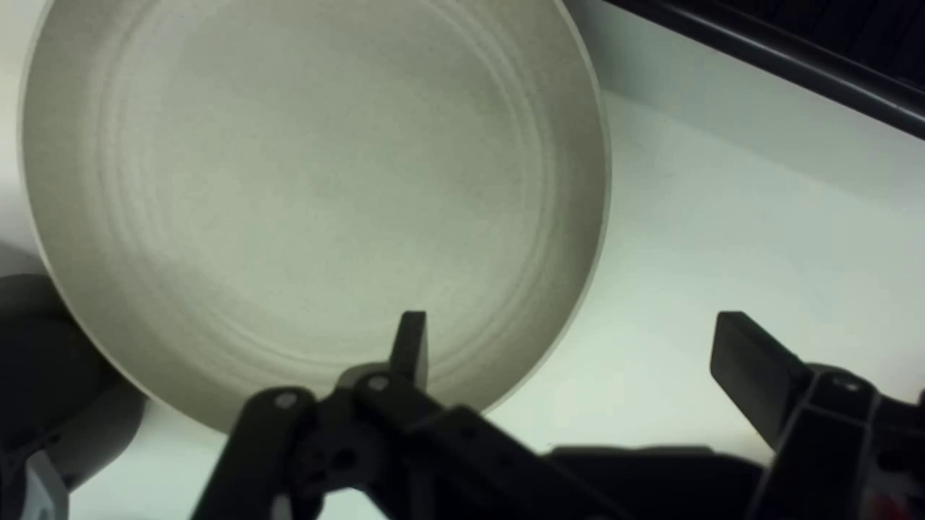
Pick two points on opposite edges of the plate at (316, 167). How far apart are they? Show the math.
True size ≈ 24.8 cm
Edges: (32, 215), (605, 215)
Size in the image = 605 - 32 = 573 px
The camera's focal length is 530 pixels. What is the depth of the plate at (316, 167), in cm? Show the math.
Depth = focal length * true size / size in the image = 530 * 24.8 / 573 = 22.9 cm
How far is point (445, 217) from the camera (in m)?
0.248
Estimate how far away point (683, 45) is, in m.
0.231
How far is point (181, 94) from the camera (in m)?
0.240
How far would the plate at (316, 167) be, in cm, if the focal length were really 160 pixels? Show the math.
Depth = focal length * true size / size in the image = 160 * 24.8 / 573 = 6.9 cm
